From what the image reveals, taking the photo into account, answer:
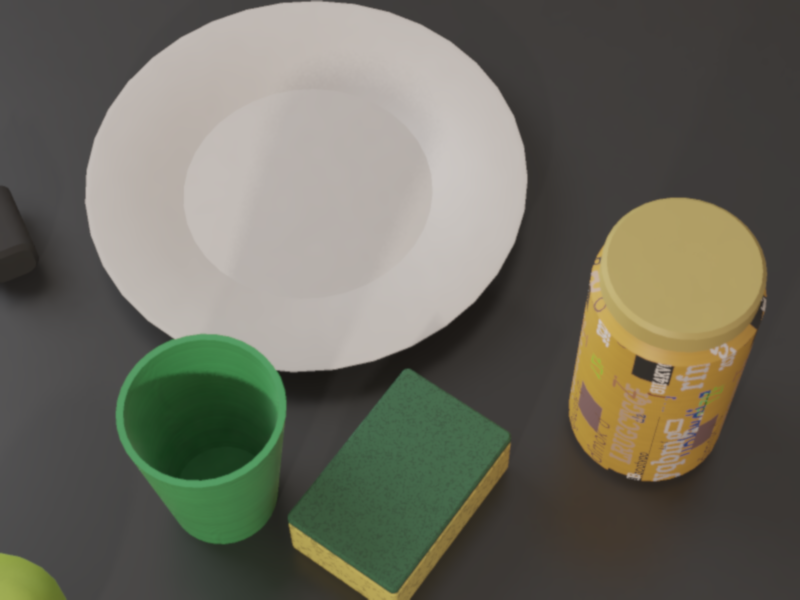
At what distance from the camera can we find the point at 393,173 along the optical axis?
0.88 metres

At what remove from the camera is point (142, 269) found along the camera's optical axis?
84.0cm

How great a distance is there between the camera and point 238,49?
2.981 feet

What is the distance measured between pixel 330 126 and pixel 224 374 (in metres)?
0.20

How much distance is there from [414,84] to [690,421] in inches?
10.48

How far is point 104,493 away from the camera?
79.6 cm

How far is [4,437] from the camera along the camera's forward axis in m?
0.81

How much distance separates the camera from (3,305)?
84.8 centimetres

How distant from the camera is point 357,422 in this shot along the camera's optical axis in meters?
0.81

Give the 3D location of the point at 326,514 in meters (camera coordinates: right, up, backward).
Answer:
(-0.033, -0.097, -0.751)

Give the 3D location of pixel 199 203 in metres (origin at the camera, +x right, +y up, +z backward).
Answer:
(-0.105, 0.051, -0.871)

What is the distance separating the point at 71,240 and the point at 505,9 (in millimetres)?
276

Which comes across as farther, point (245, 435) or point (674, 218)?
point (245, 435)

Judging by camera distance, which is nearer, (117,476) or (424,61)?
(117,476)

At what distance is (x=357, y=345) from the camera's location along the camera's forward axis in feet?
2.67

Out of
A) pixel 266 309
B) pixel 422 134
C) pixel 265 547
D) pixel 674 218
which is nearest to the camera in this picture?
pixel 674 218

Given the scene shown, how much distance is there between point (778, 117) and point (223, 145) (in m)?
0.30
